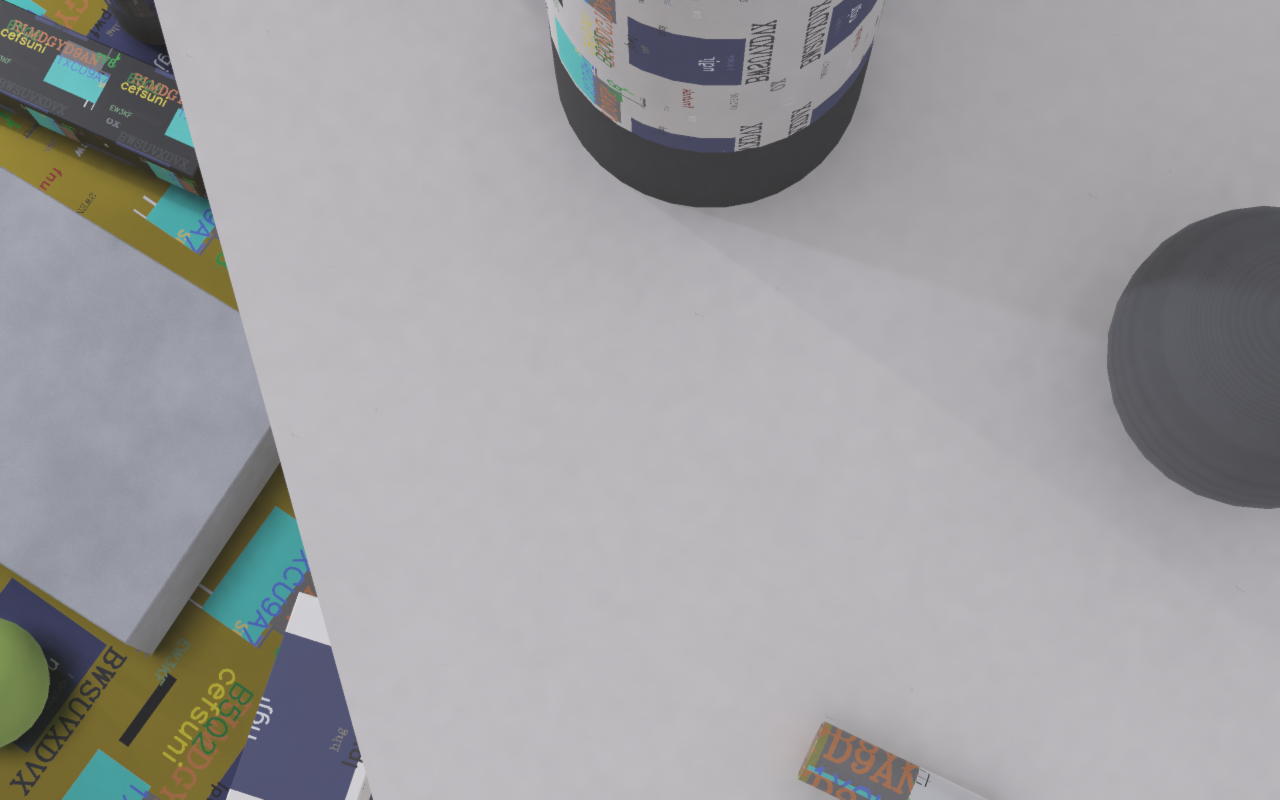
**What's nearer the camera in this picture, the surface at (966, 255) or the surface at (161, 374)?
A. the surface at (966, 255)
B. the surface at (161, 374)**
A. the surface at (966, 255)

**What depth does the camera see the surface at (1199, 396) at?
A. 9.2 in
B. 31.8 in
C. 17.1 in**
C. 17.1 in

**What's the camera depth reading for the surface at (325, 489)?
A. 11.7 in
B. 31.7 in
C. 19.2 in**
C. 19.2 in

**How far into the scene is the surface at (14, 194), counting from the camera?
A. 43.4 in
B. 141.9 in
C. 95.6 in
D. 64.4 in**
A. 43.4 in

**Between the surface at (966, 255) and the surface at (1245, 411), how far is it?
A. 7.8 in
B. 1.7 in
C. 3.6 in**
C. 3.6 in

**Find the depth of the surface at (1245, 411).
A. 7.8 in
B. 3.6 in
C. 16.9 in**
C. 16.9 in

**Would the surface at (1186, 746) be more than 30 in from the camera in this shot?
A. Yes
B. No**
B. No

